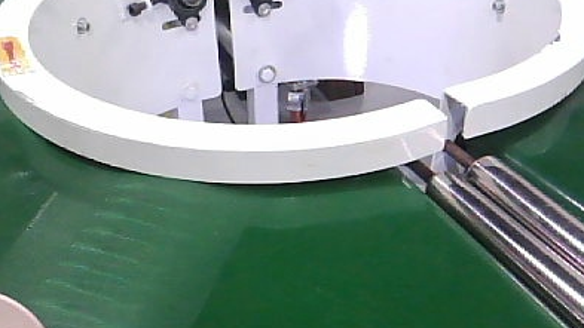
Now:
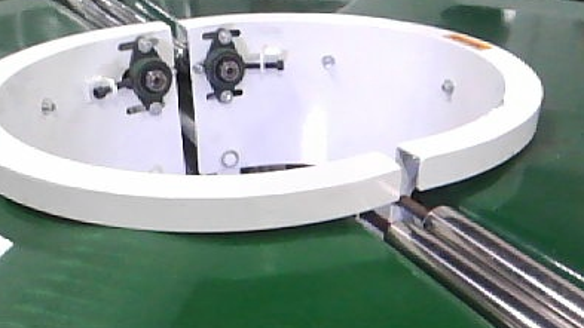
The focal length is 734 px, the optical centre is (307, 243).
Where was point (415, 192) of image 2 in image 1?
[459, 138]
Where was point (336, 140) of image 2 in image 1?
[377, 57]
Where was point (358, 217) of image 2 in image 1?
[402, 167]
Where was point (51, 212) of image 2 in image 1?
[92, 158]
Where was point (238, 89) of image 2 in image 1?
[277, 1]
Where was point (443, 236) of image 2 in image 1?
[488, 190]
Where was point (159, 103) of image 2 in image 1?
[195, 18]
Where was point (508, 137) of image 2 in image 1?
[562, 79]
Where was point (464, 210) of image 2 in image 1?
[510, 158]
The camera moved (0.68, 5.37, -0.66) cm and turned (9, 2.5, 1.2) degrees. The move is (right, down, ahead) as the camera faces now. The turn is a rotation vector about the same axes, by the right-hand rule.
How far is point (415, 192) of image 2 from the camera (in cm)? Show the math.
Match in image 1: (459, 138)
Lens distortion: small
Corrected for the turn = (459, 138) rotated by (-9, -2.5, -1.2) degrees = (423, 252)
Shift in y = 252 - 192 = 60 px
Pixels from centre = 252 - 243 = 9 px
Depth = (focal length * move down - pixels from centre * move ahead) / shift = (734 * 5.37 - 9 * (-0.66)) / 60 = (3941.58 - (-5.94)) / 60 = 3947.52 / 60 = 65.8 cm
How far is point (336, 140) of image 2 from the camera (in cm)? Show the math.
Match in image 1: (377, 57)
Lens distortion: small
Corrected for the turn = (377, 57) rotated by (-9, -2.5, -1.2) degrees = (341, 175)
Shift in y = 175 - 140 = 35 px
Pixels from centre = 175 - 243 = -68 px
Depth = (focal length * move down - pixels from centre * move ahead) / shift = (734 * 5.37 - (-68) * (-0.66)) / 35 = (3941.58 - 44.88) / 35 = 3896.7 / 35 = 111.3 cm
